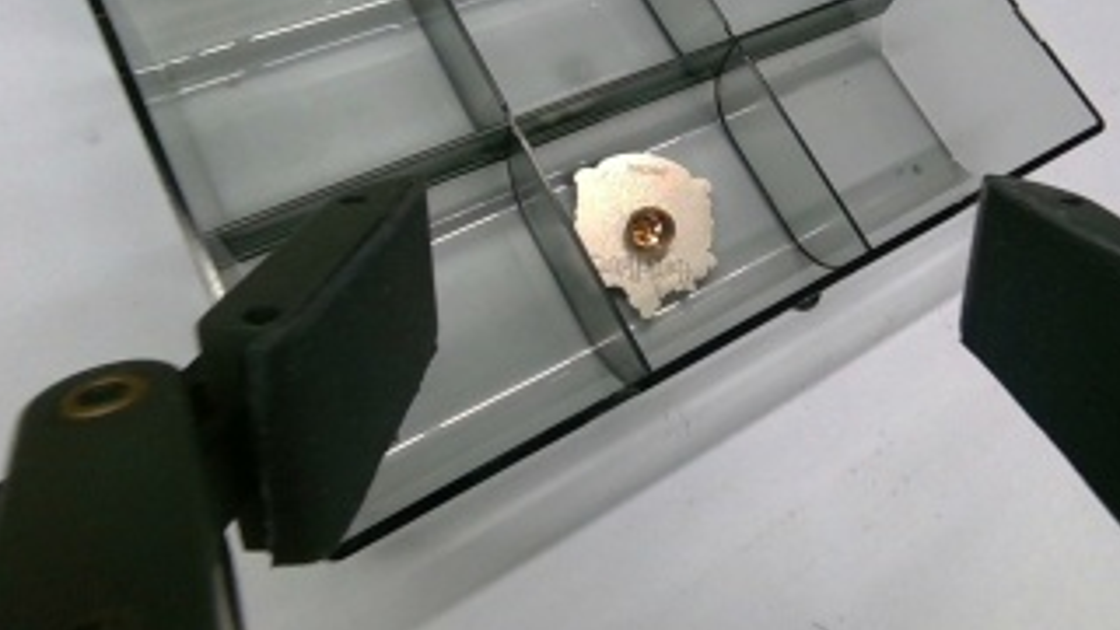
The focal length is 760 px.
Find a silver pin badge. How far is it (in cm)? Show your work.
Position in the image: (642, 215)
Edge pixels: (620, 160), (685, 292)
Apparent size = √((685 - 620)² + (292 - 160)²) = 147 px
Real size ≈ 3.6 cm
Distance from the camera = focal length · real size / apparent size = 760 · 3.6 / 147 = 18.6 cm
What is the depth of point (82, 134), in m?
0.161
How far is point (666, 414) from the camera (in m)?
0.172
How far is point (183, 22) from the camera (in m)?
0.172
